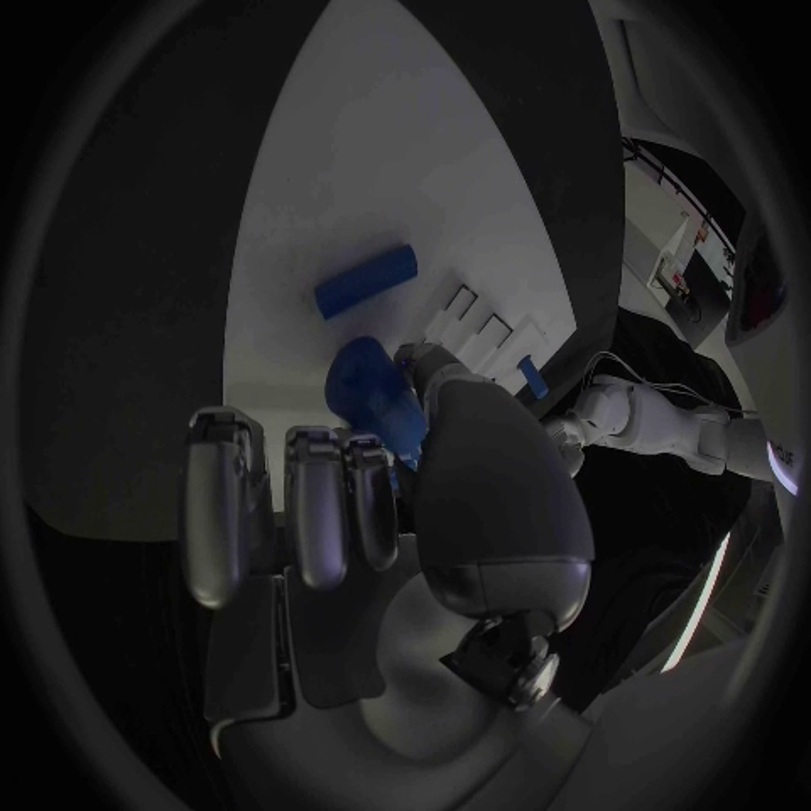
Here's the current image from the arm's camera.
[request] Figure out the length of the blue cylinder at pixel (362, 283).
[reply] 5.2 cm
